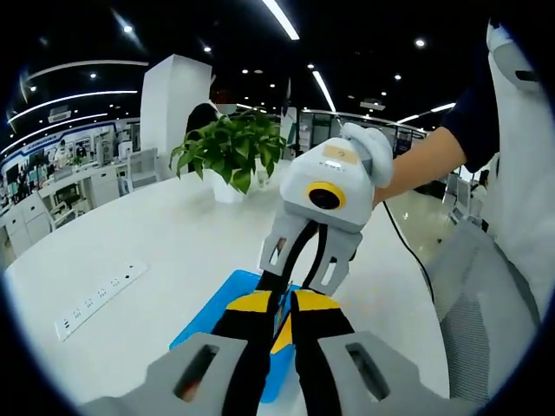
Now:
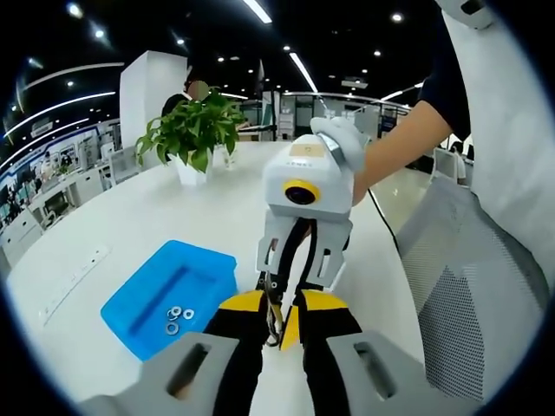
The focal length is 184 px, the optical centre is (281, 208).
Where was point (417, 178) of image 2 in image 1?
[429, 203]
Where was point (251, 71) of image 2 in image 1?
[272, 85]
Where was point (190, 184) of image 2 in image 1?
[225, 202]
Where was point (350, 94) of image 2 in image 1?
[367, 116]
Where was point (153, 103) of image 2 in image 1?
[178, 108]
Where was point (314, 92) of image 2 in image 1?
[332, 111]
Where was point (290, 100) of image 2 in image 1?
[308, 117]
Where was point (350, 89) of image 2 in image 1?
[368, 111]
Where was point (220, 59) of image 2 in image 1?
[244, 71]
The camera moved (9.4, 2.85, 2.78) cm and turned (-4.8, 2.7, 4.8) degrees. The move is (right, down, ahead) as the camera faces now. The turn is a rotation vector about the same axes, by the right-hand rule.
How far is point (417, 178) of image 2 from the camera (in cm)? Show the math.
In image 1: (429, 203)
Lens distortion: too large to triangulate
Estimated depth: about 373.1 cm
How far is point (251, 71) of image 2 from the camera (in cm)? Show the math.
In image 1: (272, 85)
Lens distortion: too large to triangulate
Estimated depth: about 386.0 cm
